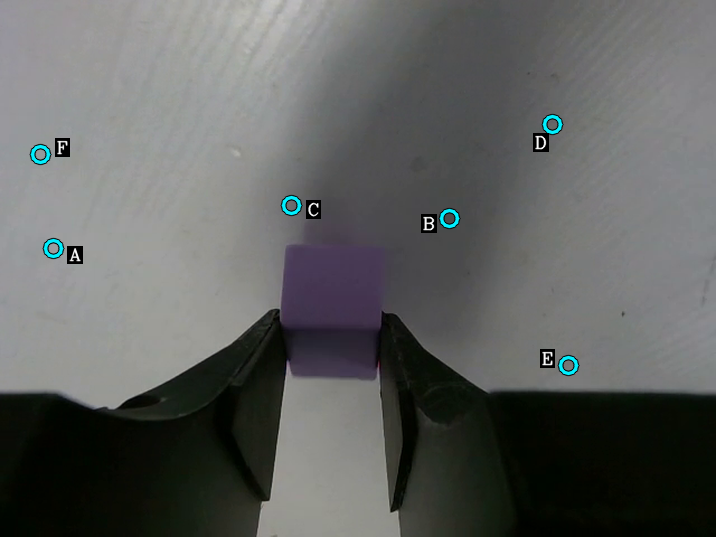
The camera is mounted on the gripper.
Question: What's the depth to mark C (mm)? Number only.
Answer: 144

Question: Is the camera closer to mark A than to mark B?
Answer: no

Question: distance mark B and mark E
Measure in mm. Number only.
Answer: 86

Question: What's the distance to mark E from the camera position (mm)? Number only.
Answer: 176

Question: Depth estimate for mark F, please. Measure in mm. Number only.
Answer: 140

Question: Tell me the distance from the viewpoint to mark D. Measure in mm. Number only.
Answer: 121

